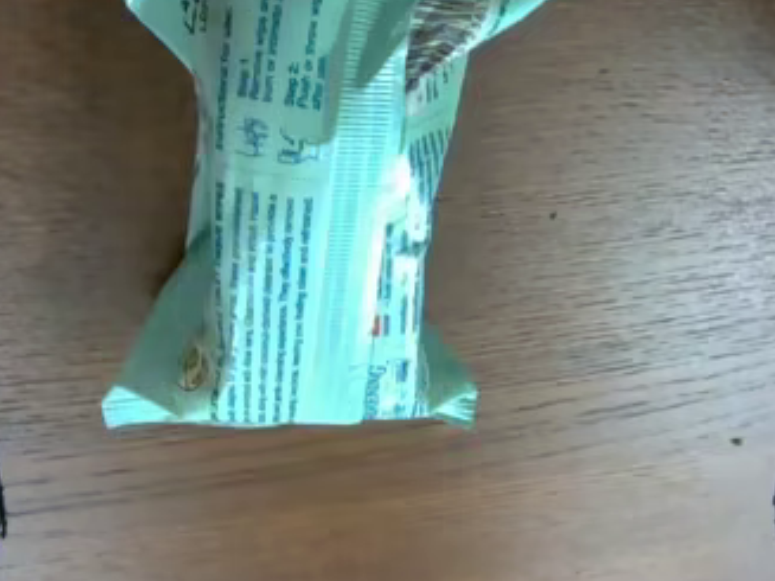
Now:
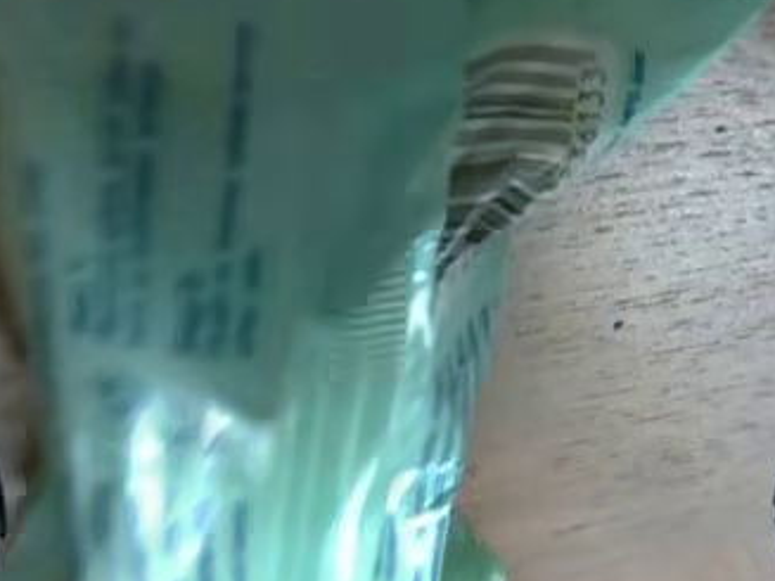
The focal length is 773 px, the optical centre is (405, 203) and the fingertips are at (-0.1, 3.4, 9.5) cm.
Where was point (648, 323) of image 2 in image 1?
[575, 217]
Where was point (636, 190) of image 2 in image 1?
[556, 112]
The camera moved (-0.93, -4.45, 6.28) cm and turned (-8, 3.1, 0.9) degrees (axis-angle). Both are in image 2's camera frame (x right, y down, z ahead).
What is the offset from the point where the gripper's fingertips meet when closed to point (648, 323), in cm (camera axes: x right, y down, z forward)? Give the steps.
Same point in image 1: (575, 217)
Lens distortion: small
Without the rotation = (575, 217) rotated by (8, -3.1, -0.9) degrees = (532, 107)
Parallax in y = 107 - 323 = -216 px
Pixels from centre = 107 - 203 = -96 px
Depth = (focal length * move down - pixels from centre * move ahead) / parallax = (773 * (-4.45) - (-96) * 6.28) / (-216) = (-3439.85 - (-602.88)) / (-216) = -2836.97 / (-216) = 13.1 cm
Right of the camera = (x - centre x) * depth / focal length = (648 - 405) * 13.1 / 773 = 4.1 cm
Down from the camera = (y - centre y) * depth / focal length = (323 - 203) * 13.1 / 773 = 2.0 cm
Offset = (right, down, depth) - fingertips = (4.1, 2.0, 13.1) - (-0.1, 3.4, 9.5) = (4.2, -1.4, 3.6) cm
Would closing now pinch that exact spot? no
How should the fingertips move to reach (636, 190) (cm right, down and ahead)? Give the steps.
Same point in image 1: (556, 112)
Lens distortion: small
Without the rotation = (556, 112) rotated by (8, -3.1, -0.9) degrees = (514, -1)
Parallax in y = -1 - 190 = -191 px
Pixels from centre = -1 - 203 = -204 px
Depth = (focal length * move down - pixels from centre * move ahead) / parallax = (773 * (-4.45) - (-204) * 6.28) / (-191) = (-3439.85 - (-1281.12)) / (-191) = -2158.73 / (-191) = 11.3 cm
Right of the camera = (x - centre x) * depth / focal length = (636 - 405) * 11.3 / 773 = 3.4 cm
Down from the camera = (y - centre y) * depth / focal length = (190 - 203) * 11.3 / 773 = -0.2 cm
Offset = (right, down, depth) - fingertips = (3.4, -0.2, 11.3) - (-0.1, 3.4, 9.5) = (3.5, -3.6, 1.8) cm
Would closing now pinch that exact spot? no
